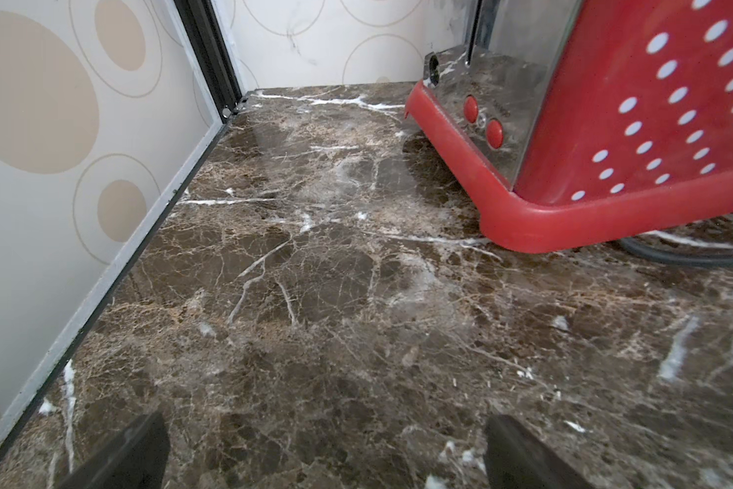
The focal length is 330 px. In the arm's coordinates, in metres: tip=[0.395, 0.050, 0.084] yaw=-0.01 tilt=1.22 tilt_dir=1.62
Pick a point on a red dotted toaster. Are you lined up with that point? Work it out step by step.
Red dotted toaster: pixel (624, 100)
Going straight down, the gripper lands at: (348, 482)
Error right in the picture ≈ 0.128 m
Error up in the picture ≈ 0.105 m
Picture right, in the arm's axes = (cos(yaw), sin(yaw)) = (cos(-0.01), sin(-0.01)) = (1.000, -0.010)
Picture up, in the arm's axes = (-sin(yaw), cos(yaw)) = (0.010, 1.000)
Move = error right · picture right + error up · picture up = 0.128 · (1.000, -0.010) + 0.105 · (0.010, 1.000) = (0.129, 0.104) m
New position = tip + move = (0.395, 0.050) + (0.129, 0.104) = (0.524, 0.154) m
Length of the move = √(0.129² + 0.104²) = 0.166 m
Lined up (within 0.02 m)? 0.166 ≥ 0.02, so no
